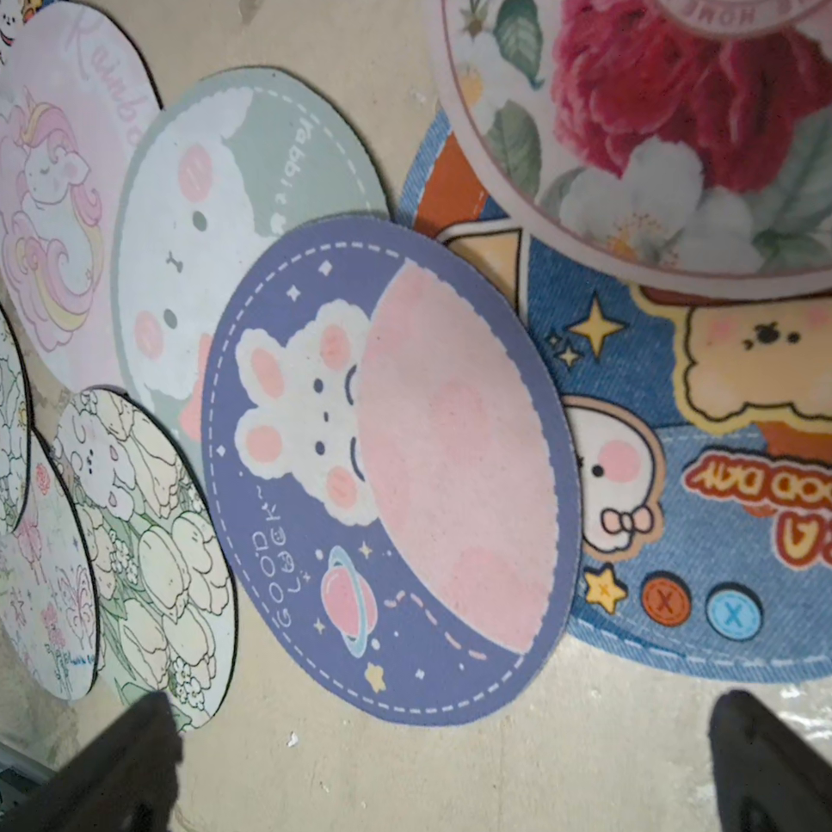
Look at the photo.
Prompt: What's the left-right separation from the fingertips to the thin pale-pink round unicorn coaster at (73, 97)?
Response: For the thin pale-pink round unicorn coaster at (73, 97): 7.4 inches to the left.

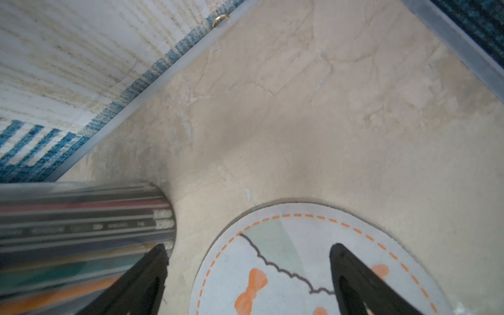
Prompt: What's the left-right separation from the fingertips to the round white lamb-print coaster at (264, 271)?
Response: For the round white lamb-print coaster at (264, 271): 0.5 inches to the right.

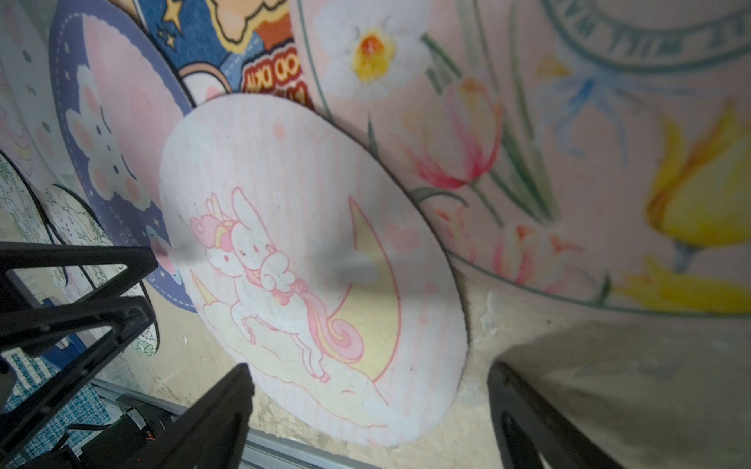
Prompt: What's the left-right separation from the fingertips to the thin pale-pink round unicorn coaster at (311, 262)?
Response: For the thin pale-pink round unicorn coaster at (311, 262): 1.1 inches to the left.

